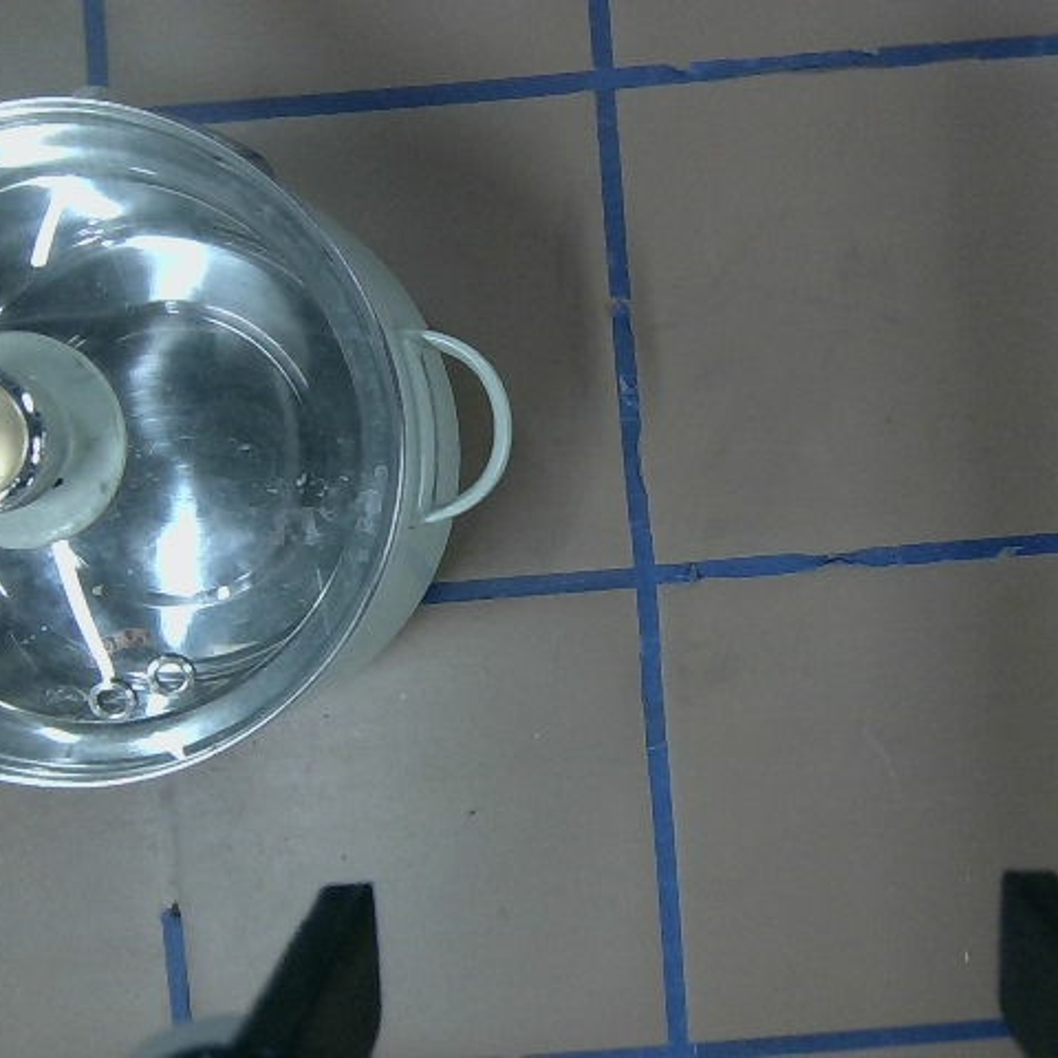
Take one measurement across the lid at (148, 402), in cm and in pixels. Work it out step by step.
True size ≈ 23.6 cm
Endpoints: (148, 115), (148, 772)
Size in pixels = 772 − 115 = 657 px
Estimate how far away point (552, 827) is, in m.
0.50
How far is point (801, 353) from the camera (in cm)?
49.2
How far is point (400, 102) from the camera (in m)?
0.49
